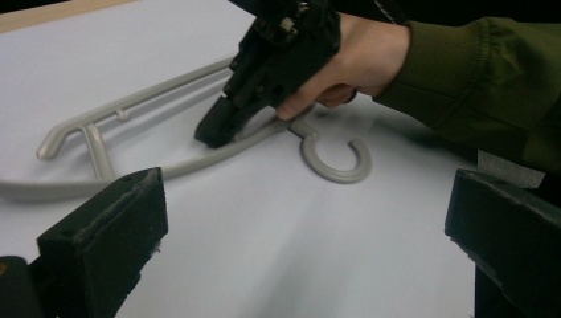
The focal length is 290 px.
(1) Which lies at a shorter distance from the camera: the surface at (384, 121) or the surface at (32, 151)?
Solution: surface at (32, 151)
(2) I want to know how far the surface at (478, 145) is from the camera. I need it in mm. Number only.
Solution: 264
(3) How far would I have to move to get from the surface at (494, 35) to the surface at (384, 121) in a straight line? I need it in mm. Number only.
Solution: 123
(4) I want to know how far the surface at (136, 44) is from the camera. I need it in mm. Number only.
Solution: 341
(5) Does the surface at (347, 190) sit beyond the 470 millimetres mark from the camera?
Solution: no
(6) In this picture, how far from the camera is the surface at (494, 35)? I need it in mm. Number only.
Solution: 228
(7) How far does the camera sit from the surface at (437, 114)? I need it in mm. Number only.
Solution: 255
